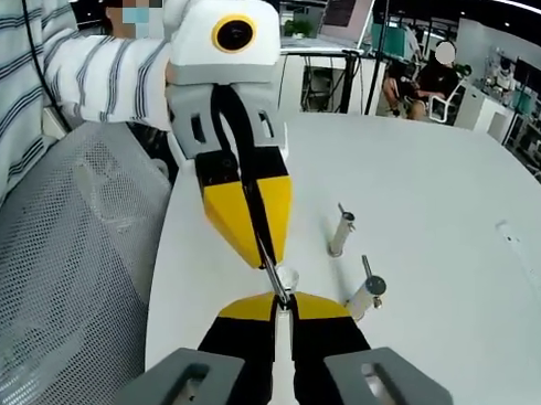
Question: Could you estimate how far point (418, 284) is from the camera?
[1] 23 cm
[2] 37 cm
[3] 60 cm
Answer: 1

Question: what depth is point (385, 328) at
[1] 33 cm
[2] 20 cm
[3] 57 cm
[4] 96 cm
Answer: 2

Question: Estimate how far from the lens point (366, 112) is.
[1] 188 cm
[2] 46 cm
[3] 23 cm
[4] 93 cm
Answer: 1

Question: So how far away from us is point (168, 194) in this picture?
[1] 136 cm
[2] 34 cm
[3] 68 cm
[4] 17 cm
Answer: 2

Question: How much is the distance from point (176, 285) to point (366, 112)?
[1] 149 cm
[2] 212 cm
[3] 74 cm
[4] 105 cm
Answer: 2

